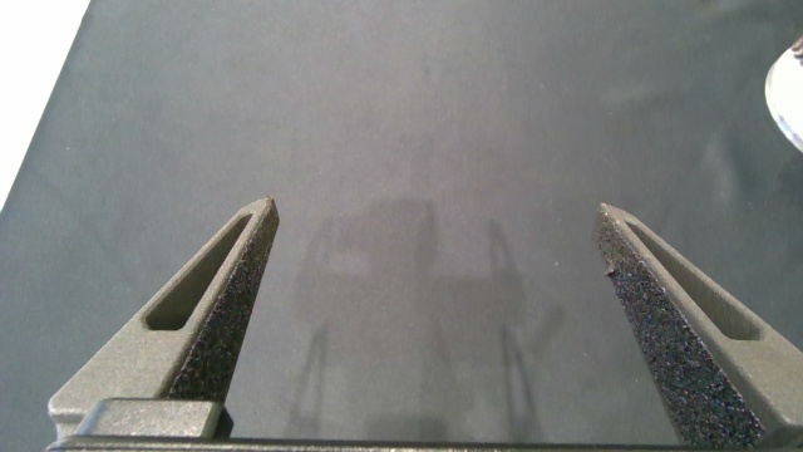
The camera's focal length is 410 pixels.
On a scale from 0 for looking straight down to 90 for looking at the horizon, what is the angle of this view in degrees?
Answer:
23
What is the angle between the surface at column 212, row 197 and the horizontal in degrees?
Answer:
0
